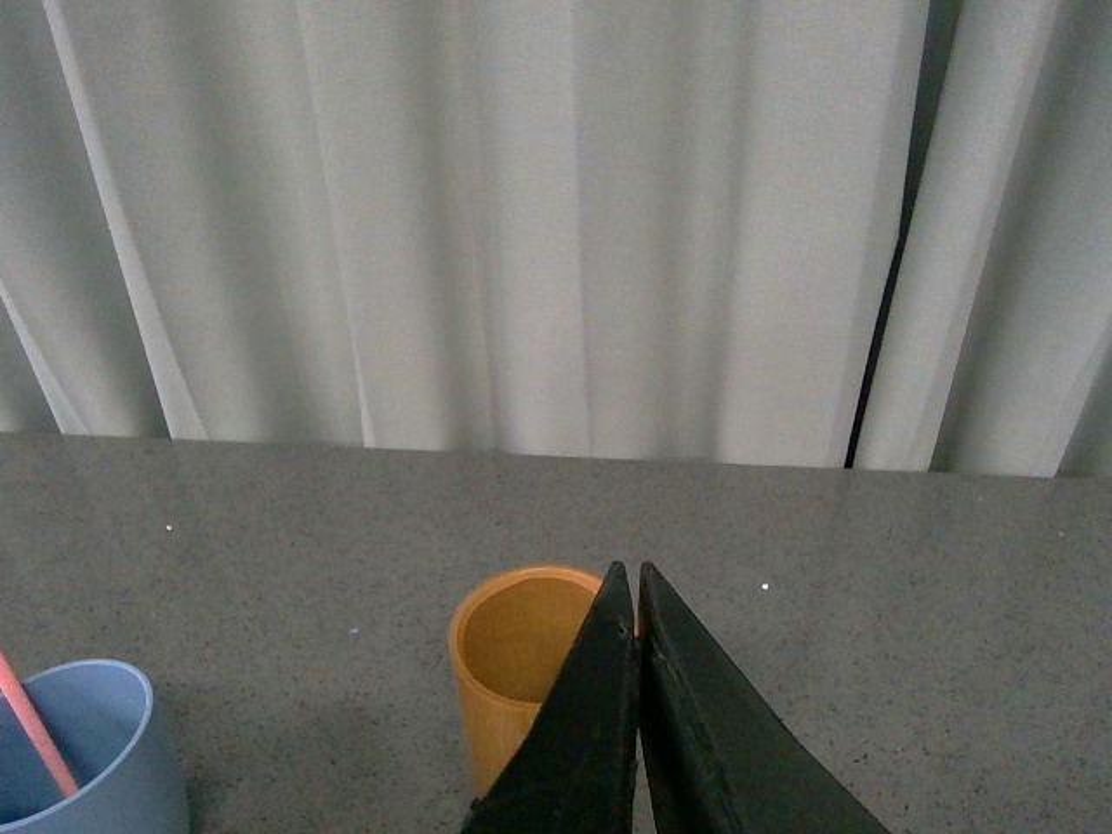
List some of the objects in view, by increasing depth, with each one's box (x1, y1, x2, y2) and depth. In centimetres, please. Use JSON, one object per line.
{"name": "pink straw", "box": [0, 652, 78, 798], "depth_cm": 27.6}
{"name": "blue cup", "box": [0, 660, 189, 834], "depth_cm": 31.0}
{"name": "orange cup", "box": [448, 565, 601, 798], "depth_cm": 31.9}
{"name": "white curtain", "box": [0, 0, 1112, 474], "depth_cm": 52.1}

